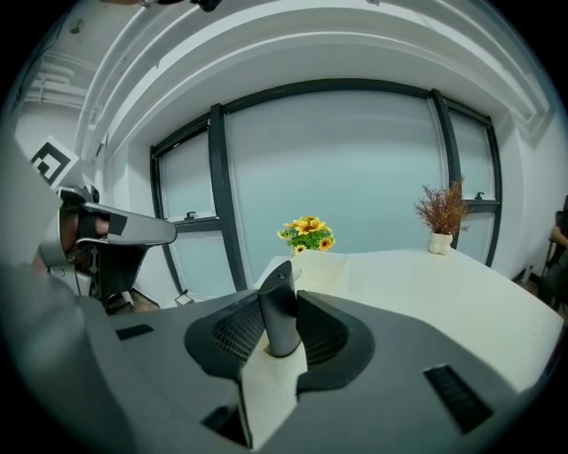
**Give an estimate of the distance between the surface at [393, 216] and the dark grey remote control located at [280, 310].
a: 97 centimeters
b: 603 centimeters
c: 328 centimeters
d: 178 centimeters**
a

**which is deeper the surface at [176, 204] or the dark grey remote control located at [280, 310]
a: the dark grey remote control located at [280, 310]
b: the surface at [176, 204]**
b

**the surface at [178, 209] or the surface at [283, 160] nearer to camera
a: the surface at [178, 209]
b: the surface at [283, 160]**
b

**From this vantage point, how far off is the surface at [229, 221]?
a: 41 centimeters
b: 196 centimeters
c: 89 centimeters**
c

